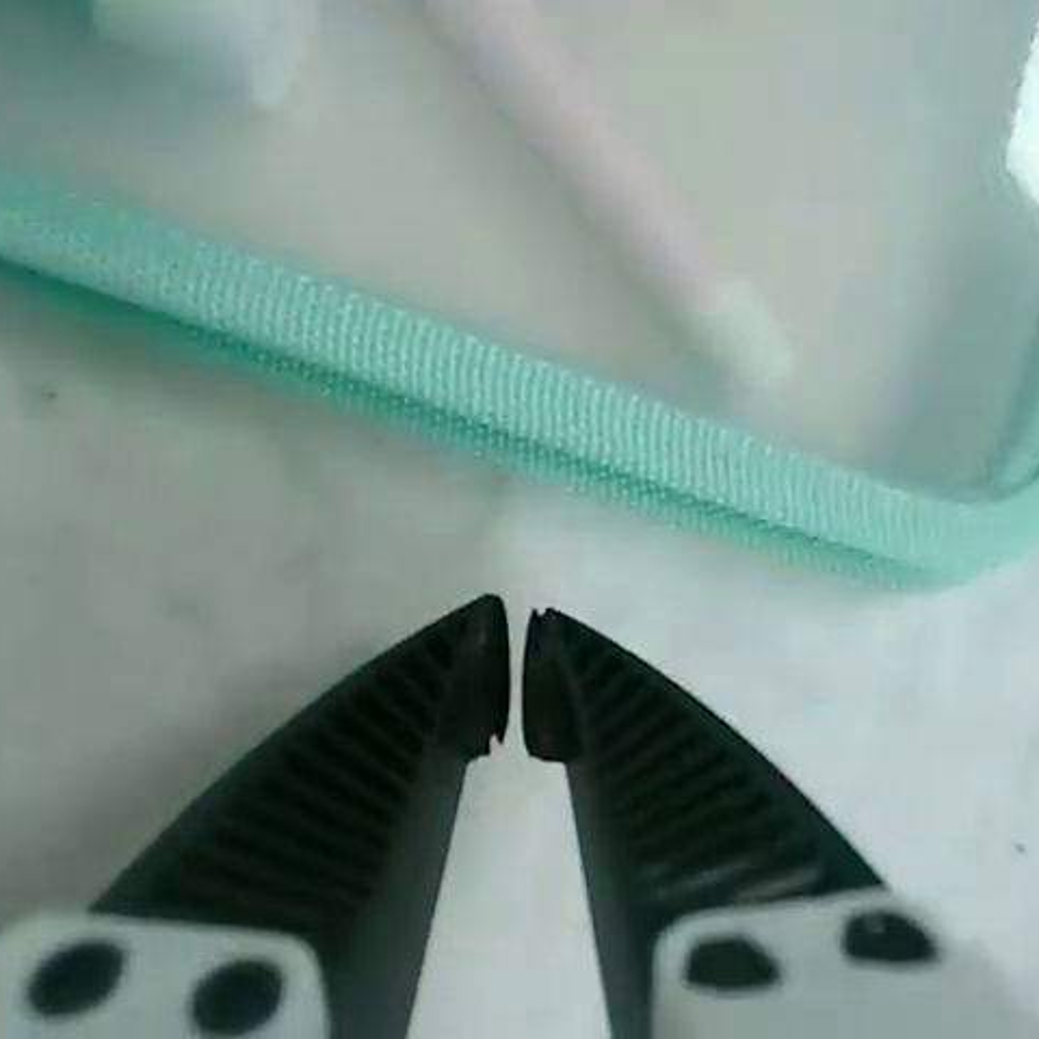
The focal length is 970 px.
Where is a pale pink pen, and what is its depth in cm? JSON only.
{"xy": [529, 76], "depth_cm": 16.0}
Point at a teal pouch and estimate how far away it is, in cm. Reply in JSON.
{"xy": [953, 185], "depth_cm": 17.0}
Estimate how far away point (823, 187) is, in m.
0.17
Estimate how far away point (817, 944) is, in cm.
7.9
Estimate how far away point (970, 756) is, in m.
0.17
